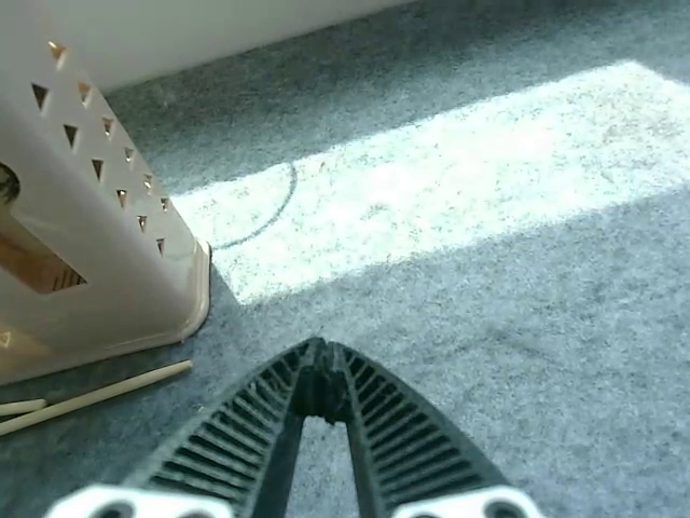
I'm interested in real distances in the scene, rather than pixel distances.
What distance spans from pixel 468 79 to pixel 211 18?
0.21m

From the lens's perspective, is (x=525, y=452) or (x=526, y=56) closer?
(x=525, y=452)

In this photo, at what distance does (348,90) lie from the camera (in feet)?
1.15

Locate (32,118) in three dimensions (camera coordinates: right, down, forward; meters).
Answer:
(-0.100, -0.044, 0.150)

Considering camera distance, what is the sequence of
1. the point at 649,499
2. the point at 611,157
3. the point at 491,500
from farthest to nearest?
the point at 611,157 → the point at 649,499 → the point at 491,500

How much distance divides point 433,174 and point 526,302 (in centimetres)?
9.8

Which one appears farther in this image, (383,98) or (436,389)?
(383,98)

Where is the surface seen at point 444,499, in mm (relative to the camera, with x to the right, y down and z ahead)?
(13, 36, 74)

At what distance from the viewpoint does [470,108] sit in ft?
1.03

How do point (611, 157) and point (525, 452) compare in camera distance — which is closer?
point (525, 452)

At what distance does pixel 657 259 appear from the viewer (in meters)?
0.23

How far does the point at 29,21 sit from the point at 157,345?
0.15m

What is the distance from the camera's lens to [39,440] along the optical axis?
0.739 ft

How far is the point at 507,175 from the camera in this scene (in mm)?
276

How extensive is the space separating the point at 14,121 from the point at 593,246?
0.24 m

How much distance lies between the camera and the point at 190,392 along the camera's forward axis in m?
0.23

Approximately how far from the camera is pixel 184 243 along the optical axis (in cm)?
25.3

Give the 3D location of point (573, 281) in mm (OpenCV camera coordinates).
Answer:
(101, 10, 229)

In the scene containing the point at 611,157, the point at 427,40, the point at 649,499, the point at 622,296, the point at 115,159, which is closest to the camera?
the point at 649,499

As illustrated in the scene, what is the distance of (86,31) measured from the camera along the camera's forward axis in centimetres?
37.0

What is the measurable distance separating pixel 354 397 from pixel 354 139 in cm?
23.9

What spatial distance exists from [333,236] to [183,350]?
0.10 metres

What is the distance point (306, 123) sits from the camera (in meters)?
0.34
